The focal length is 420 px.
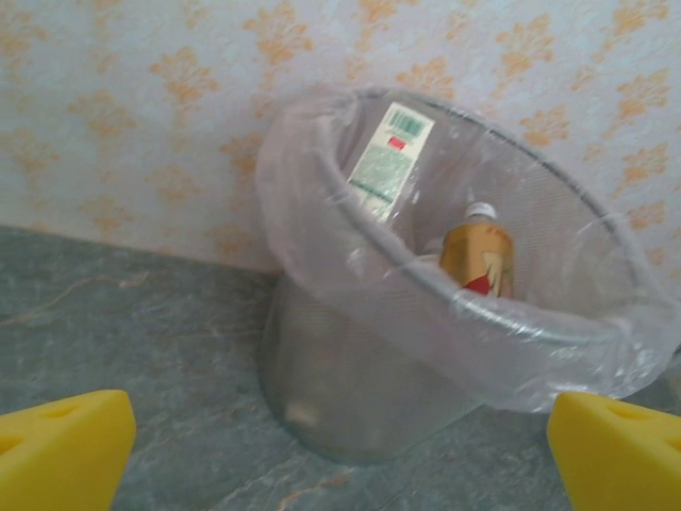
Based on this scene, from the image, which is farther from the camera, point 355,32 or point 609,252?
point 355,32

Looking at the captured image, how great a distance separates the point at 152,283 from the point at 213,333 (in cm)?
9.5

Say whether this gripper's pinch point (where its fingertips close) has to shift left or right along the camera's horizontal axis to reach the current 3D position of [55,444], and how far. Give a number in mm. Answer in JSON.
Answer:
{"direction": "left", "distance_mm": 48}

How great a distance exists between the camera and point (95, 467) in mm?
81

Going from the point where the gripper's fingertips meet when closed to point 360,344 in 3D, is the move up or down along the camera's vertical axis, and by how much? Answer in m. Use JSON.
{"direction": "down", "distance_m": 0.025}

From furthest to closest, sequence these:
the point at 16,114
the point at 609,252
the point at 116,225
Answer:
the point at 116,225 > the point at 16,114 > the point at 609,252

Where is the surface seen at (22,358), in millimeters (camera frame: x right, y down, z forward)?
(-287, 93, 380)

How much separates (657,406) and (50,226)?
0.878 meters

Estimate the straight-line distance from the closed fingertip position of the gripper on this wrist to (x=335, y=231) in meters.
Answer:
0.144

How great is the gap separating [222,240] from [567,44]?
16.36 inches

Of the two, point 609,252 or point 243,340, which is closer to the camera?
point 609,252

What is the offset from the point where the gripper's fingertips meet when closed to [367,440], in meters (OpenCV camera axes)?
(0.028, 0.132, 0.286)

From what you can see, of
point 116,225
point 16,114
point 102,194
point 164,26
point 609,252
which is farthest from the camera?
point 116,225

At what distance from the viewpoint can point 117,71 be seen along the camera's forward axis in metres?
0.372

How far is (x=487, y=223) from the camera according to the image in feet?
1.264

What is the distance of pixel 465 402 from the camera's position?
0.309m

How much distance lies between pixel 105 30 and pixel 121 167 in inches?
5.42

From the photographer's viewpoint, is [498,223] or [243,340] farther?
[243,340]

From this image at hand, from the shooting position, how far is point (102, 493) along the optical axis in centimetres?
8.3

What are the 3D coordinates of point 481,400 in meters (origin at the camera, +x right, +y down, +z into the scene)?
(0.086, 0.085, 0.246)

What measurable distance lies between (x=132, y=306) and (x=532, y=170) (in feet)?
1.423

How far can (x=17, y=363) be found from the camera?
0.376 m

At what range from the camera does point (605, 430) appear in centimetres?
7.6

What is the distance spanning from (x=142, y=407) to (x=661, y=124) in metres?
0.597

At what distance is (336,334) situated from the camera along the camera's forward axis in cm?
30.1

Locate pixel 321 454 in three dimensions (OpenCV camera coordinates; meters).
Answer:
(-0.013, 0.194, 0.410)

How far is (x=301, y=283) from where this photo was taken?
0.290 m
